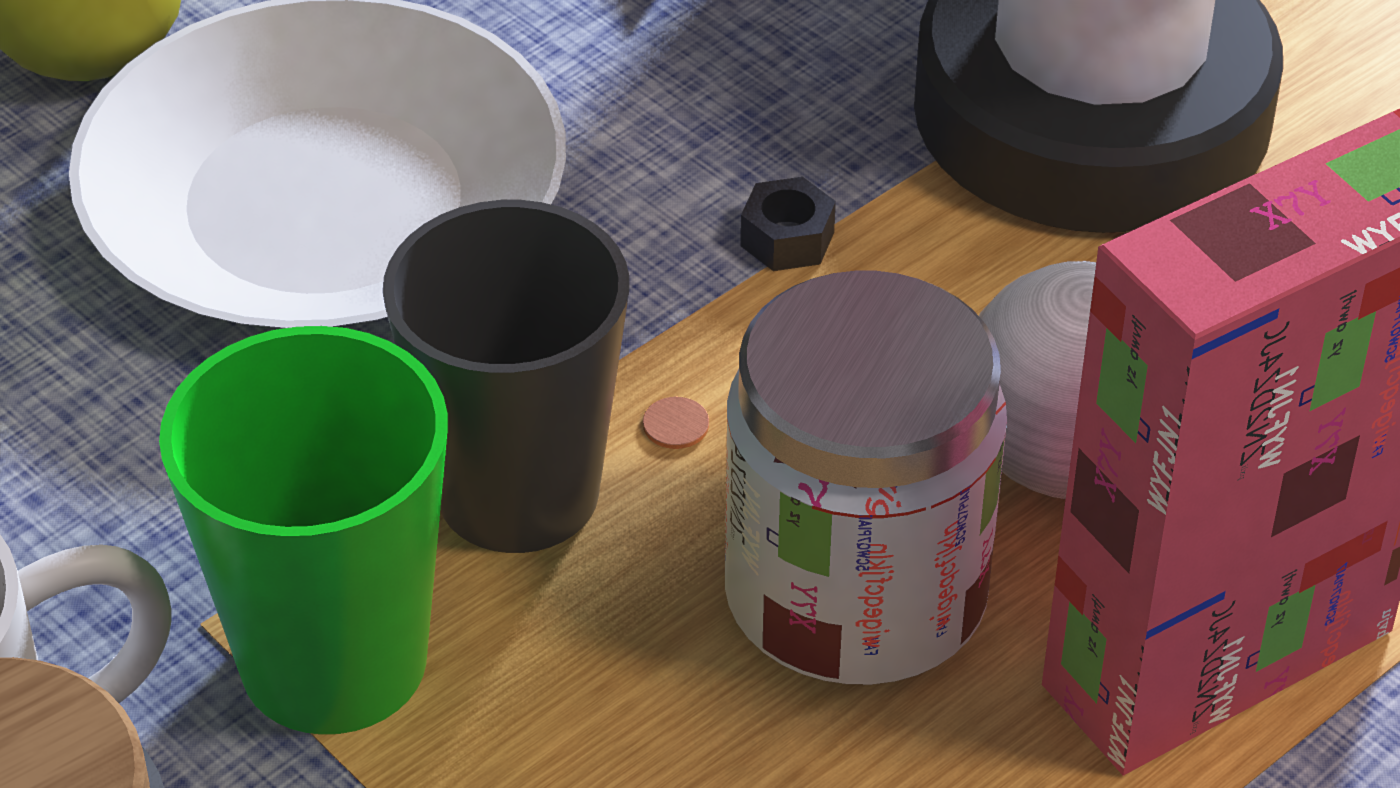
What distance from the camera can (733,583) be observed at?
0.859 m

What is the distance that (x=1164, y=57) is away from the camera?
3.157 feet

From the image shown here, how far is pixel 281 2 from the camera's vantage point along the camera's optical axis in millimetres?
1023

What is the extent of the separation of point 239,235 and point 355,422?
0.515 feet

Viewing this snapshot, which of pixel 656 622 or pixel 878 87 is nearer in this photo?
pixel 656 622

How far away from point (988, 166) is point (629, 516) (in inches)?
6.59

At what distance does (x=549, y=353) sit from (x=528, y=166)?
100mm

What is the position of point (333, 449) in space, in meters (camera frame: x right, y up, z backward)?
(-0.097, -0.015, -0.845)

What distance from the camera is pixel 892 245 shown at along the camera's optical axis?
978 millimetres

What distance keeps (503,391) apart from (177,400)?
0.279ft

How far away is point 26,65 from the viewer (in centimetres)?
101.1

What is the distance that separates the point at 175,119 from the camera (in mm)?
1001

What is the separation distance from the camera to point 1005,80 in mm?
978

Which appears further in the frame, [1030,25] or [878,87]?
[878,87]

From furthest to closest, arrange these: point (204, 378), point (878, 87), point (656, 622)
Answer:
point (878, 87)
point (656, 622)
point (204, 378)

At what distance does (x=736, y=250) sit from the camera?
0.977m

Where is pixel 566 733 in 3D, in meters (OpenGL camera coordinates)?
(-0.036, -0.090, -0.848)
